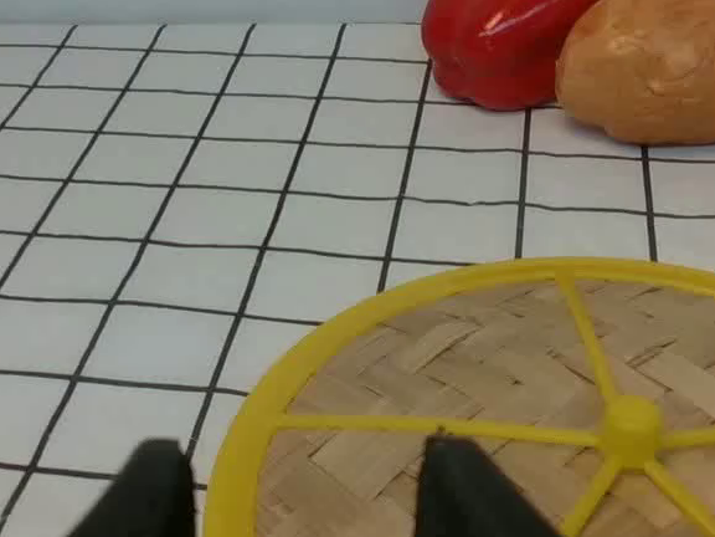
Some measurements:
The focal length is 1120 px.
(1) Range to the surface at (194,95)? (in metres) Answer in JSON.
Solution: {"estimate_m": 0.528}
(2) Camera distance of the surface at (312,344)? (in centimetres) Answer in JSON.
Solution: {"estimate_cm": 36.1}
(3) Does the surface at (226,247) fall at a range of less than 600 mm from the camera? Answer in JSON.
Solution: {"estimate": true}
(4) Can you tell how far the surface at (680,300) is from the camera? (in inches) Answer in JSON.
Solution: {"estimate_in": 14.5}
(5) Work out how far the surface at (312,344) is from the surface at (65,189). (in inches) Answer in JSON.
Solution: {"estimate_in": 6.4}
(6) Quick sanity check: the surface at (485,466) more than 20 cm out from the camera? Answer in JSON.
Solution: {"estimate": false}
